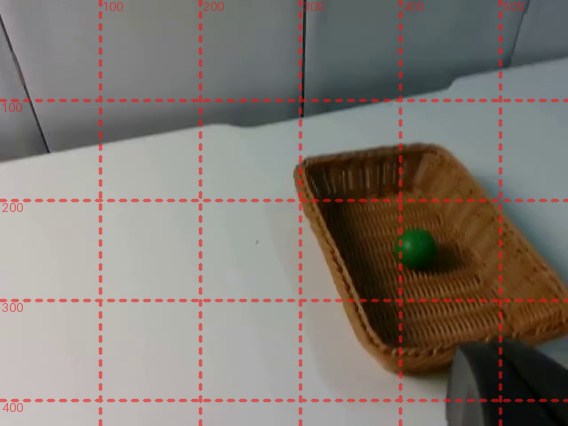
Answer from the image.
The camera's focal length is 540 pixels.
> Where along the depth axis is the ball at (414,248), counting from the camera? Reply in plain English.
Seen from the camera, the ball at (414,248) lies at a depth of 559mm.
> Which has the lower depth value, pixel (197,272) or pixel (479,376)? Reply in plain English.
Looking at pixel (197,272) and pixel (479,376), the camera sits closer to pixel (479,376).
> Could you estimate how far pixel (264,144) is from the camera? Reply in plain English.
Pixel (264,144) appears at a camera distance of 779mm.
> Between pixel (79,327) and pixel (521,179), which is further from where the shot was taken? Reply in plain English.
Comparing pixel (79,327) and pixel (521,179), the more distant object is pixel (521,179).
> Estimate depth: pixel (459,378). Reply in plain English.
Measured from the camera, pixel (459,378) is 115mm away.
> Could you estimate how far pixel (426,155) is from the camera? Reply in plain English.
Pixel (426,155) has a depth from the camera of 652mm.
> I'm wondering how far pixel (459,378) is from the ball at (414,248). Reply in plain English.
Going straight from the ball at (414,248) to pixel (459,378) covers 454mm.
